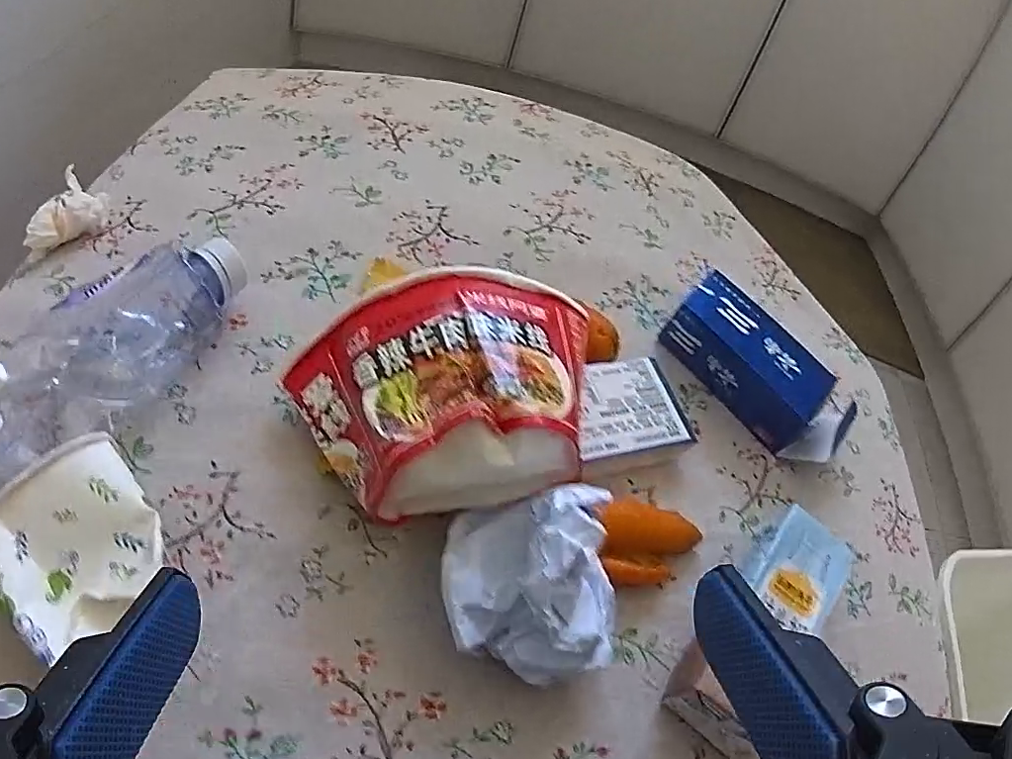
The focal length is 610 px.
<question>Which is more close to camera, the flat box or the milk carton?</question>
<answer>The milk carton.</answer>
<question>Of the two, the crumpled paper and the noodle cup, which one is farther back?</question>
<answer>The noodle cup.</answer>
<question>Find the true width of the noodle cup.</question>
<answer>Around 12.6 centimetres.</answer>
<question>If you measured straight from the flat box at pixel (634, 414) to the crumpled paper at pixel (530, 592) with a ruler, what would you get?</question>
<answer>Around 14.4 centimetres.</answer>
